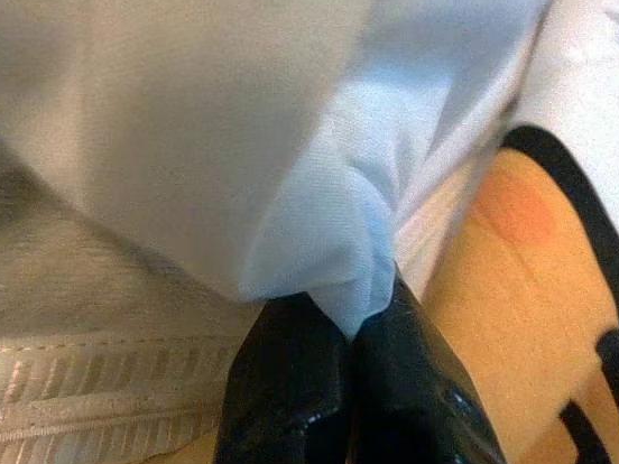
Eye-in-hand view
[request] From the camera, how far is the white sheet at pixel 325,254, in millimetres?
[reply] 64 millimetres
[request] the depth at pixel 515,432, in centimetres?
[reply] 8.3 centimetres
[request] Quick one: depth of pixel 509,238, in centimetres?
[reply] 8.6 centimetres
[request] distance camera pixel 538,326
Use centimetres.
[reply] 8.1 centimetres
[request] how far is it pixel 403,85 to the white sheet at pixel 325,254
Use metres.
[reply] 0.029 metres
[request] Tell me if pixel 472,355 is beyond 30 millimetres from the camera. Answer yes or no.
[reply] Yes
